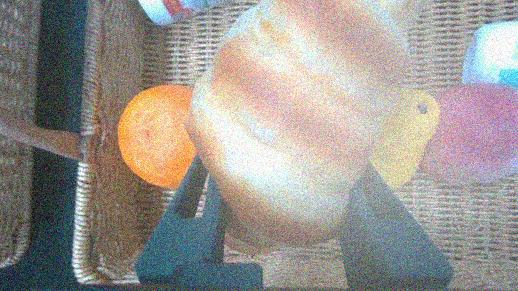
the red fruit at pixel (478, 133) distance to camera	6.1 inches
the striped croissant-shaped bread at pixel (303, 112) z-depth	2.7 inches
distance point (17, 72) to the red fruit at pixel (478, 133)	13.6 inches
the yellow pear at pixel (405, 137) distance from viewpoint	5.7 inches
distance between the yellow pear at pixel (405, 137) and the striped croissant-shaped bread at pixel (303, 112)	4.0 inches
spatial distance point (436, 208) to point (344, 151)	7.6 inches
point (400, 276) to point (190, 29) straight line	9.2 inches
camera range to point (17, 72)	8.7 inches
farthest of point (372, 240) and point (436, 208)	point (436, 208)
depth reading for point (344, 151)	2.9 inches
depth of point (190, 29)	9.0 inches
